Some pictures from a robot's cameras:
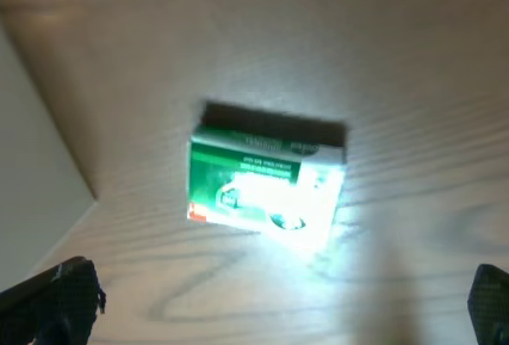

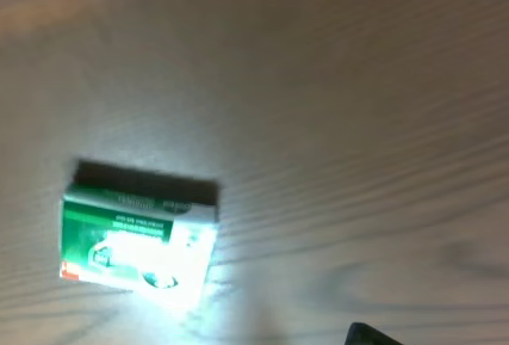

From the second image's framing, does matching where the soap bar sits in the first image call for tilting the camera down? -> yes
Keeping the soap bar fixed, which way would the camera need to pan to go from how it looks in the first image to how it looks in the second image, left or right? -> right
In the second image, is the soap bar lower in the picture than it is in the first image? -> yes
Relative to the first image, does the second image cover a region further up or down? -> up
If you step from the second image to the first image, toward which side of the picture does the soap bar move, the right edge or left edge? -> right edge
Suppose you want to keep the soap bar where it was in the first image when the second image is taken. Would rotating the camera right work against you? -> yes
